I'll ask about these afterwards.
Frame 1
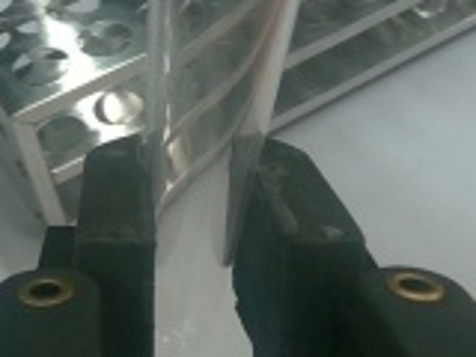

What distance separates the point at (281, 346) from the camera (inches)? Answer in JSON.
{"answer_in": 3.2}
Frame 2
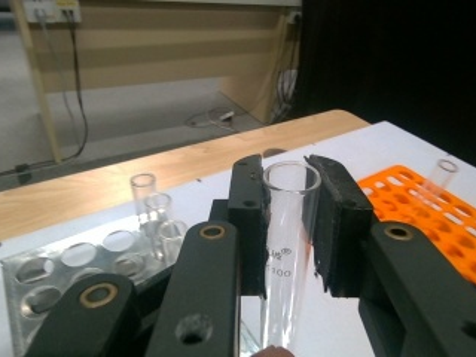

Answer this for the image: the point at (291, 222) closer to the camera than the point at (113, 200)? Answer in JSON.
{"answer": true}
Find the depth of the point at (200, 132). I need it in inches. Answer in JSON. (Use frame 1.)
{"answer_in": 3.0}
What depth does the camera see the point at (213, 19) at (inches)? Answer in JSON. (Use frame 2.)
{"answer_in": 59.9}
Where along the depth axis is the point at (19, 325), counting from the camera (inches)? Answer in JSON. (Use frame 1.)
{"answer_in": 2.5}
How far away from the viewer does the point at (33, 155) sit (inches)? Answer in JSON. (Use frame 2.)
{"answer_in": 61.4}
